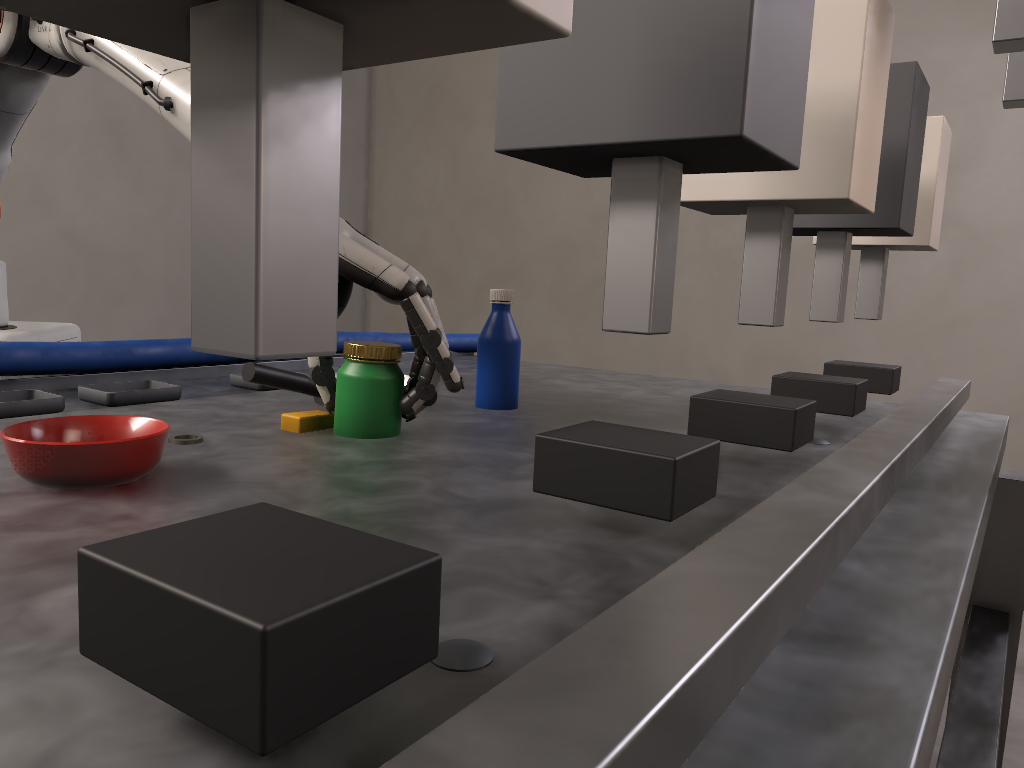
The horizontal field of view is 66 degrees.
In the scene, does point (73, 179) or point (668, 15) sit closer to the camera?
point (668, 15)

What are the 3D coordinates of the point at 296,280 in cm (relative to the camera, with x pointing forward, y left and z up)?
(25.4, 7.0, 3.4)

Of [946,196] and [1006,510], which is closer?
[1006,510]

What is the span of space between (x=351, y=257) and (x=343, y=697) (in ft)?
1.751

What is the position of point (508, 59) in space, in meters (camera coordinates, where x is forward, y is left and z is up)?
(0.485, 0.002, 0.201)

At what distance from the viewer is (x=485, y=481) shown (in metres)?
0.631

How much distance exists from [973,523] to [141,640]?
0.601 meters

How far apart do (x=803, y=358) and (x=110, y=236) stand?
3.160m

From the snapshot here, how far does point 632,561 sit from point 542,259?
149.73 inches

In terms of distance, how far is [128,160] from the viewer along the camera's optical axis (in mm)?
3572

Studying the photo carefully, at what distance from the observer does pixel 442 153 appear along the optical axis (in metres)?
4.501

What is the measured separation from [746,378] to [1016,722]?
1.899 metres

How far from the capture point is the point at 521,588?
413 millimetres

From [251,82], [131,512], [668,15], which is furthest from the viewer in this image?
[131,512]

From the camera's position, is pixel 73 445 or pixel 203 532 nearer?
pixel 203 532

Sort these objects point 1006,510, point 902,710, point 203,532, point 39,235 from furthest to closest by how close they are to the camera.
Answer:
point 39,235 → point 1006,510 → point 902,710 → point 203,532

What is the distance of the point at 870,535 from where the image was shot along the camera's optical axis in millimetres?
567

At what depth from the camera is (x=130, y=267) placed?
3.636 m

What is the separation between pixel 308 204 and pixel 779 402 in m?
0.579

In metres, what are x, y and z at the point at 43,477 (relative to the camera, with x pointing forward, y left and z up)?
(0.539, 0.323, -0.064)

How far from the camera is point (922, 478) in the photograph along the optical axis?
2.497ft

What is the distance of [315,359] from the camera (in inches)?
31.33

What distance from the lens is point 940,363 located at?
3.181 m
